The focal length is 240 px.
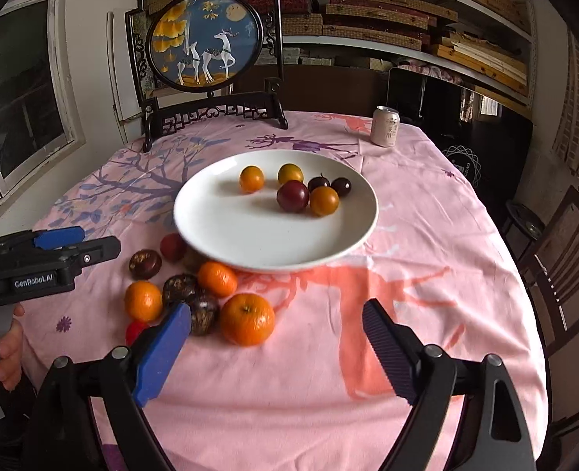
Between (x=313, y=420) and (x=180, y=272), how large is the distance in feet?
0.642

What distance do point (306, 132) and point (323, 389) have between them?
54.5 cm

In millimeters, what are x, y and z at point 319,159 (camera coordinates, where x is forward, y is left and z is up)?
(372, -50, 122)

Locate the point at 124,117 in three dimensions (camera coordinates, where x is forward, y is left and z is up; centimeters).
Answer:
(115.2, 106.2, 78.0)

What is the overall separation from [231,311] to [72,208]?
446mm

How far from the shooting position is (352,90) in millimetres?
1042

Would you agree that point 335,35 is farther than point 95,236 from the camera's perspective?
Yes

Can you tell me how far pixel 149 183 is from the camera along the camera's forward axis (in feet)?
1.276

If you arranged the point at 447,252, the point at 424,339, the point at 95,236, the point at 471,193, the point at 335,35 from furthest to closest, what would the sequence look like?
the point at 335,35 > the point at 471,193 > the point at 95,236 > the point at 447,252 > the point at 424,339

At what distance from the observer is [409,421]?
0.043m

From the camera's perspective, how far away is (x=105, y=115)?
1015 millimetres

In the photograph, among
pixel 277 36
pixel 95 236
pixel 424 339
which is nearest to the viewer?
pixel 424 339

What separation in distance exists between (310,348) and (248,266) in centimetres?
8.8

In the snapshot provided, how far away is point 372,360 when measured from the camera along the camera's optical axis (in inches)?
6.80

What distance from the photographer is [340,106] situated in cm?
110.9

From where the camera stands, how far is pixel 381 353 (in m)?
0.090

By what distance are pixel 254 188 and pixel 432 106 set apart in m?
2.621

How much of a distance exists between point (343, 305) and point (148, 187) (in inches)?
14.86

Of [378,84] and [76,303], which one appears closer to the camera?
[76,303]

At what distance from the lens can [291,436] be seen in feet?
0.405

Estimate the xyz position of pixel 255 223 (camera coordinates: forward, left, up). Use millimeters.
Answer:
(291, 42, 14)

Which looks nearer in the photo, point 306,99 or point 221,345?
point 221,345

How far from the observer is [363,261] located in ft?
0.826
